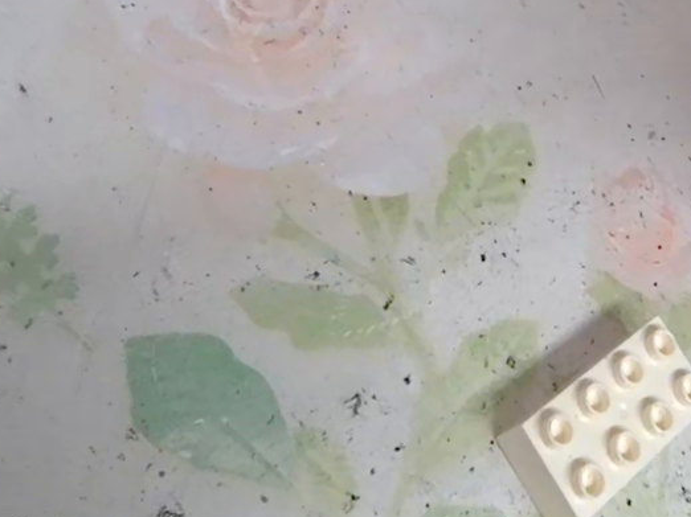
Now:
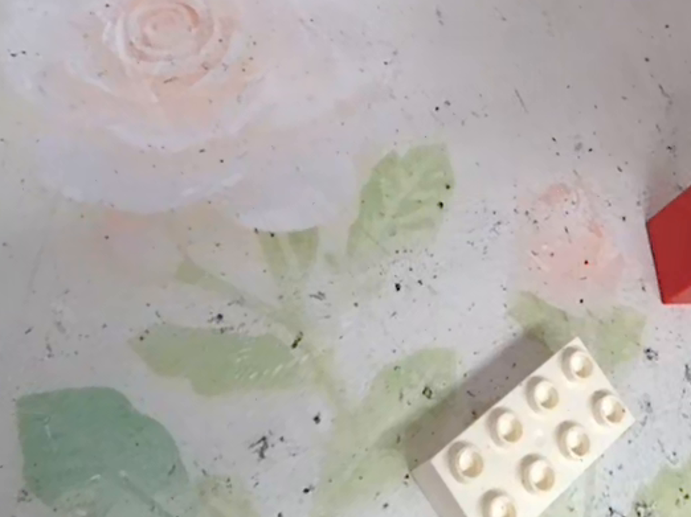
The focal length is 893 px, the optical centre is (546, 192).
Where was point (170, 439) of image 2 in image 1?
[269, 390]
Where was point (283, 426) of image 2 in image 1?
[376, 385]
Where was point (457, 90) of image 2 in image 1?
[538, 72]
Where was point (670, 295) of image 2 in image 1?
out of view
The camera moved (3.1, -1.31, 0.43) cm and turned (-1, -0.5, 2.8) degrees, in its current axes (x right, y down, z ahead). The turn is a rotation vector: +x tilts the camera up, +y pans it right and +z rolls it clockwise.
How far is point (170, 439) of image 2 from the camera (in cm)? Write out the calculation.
Match in image 1: (269, 390)
Lens distortion: small, but non-square pixels can throw off triangulation
Estimated depth ≈ 24.5 cm
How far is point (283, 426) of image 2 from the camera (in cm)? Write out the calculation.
Match in image 1: (376, 385)
Lens distortion: small, but non-square pixels can throw off triangulation
Estimated depth ≈ 25.9 cm
